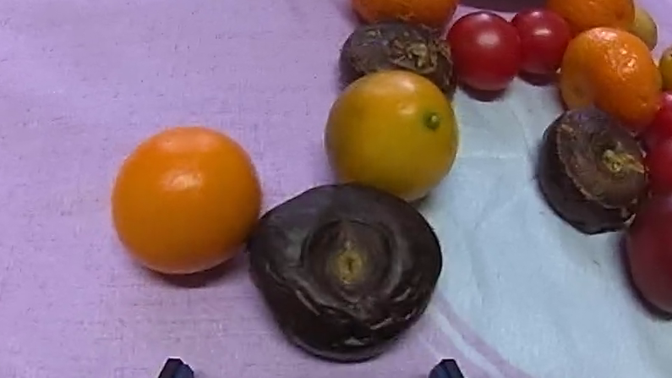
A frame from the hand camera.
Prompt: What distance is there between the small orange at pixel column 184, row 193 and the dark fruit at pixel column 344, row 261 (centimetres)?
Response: Roughly 4.0 centimetres in a straight line.

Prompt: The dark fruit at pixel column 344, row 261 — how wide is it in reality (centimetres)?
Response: 4.3 centimetres

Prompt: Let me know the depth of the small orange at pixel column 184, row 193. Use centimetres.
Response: About 11.6 centimetres from the camera.

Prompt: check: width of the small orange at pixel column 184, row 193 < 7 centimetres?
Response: yes

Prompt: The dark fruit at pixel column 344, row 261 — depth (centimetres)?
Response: Depth: 11.8 centimetres.

